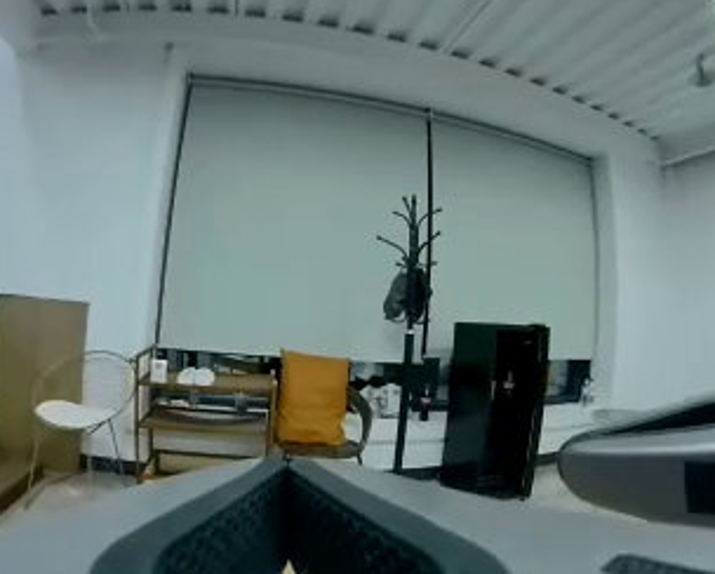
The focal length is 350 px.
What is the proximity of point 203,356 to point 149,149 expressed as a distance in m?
1.328

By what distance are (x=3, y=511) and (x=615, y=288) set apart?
14.352 ft

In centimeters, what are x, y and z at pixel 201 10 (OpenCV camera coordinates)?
(-94.6, -183.7, 183.7)

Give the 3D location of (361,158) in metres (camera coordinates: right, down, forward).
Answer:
(0.041, -0.893, 2.427)

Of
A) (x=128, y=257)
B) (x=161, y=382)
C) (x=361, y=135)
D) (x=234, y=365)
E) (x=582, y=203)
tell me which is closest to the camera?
(x=161, y=382)

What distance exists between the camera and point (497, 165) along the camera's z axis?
9.160ft

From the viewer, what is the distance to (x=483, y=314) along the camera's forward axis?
2653 millimetres

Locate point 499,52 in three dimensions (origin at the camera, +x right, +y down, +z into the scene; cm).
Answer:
(109.7, -168.9, 233.6)

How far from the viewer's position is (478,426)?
1.989 meters

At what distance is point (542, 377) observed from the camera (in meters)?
2.052

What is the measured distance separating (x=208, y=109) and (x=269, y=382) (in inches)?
72.37

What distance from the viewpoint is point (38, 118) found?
158.5 centimetres

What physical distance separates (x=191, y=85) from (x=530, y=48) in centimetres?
242.2

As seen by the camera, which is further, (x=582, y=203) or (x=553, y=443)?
(x=582, y=203)

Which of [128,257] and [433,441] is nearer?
[128,257]

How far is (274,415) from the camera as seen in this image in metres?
1.648

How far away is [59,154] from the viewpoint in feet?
5.357

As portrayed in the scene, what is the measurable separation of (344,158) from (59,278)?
198.1 cm

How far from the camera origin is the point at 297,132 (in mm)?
2304

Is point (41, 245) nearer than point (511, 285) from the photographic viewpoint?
Yes

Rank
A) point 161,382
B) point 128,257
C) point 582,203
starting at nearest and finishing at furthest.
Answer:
point 161,382, point 128,257, point 582,203

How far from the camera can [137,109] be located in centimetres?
180.4

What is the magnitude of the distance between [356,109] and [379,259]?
3.649 ft
